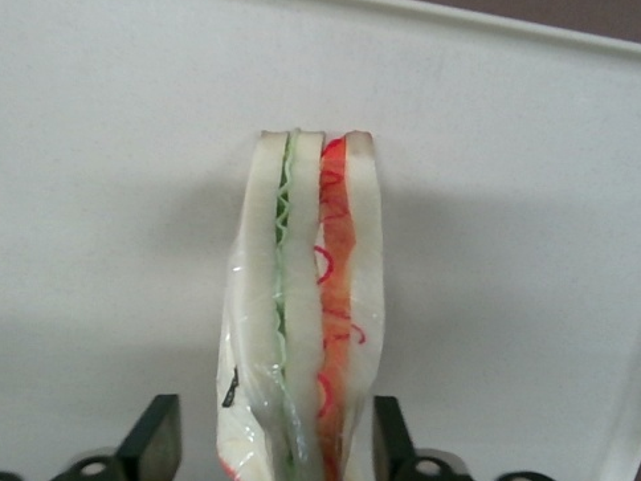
Operator question: how far should I jog the arm left/right and up/down to center on the sandwich seen at column 302, row 350, in cm? Round it. Reply in plain English.
Pointing the fingers straight at the sandwich seen at column 302, row 350 calls for a shift of 1 cm right and 2 cm up.
Operator question: how far should I jog the arm left/right and up/down to center on the tray seen at column 64, row 191, in cm? Round it. Reply in plain English.
Pointing the fingers straight at the tray seen at column 64, row 191 calls for a shift of 9 cm left and 7 cm up.
How far must the end effector move forward until its tips are level with the tray seen at column 64, row 191, in cm? Round it. Reply in plain English.
In the pointing direction, the distance still to close between the jaws and the tray seen at column 64, row 191 is 6 cm.
